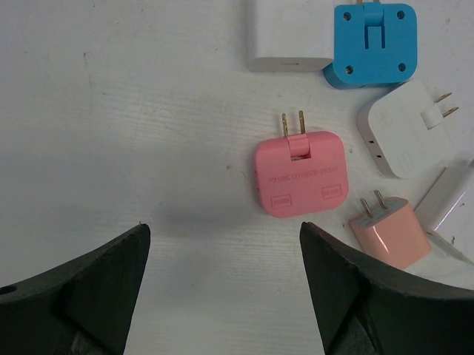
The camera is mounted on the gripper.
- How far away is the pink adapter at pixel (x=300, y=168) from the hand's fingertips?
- Approximately 0.078 metres.
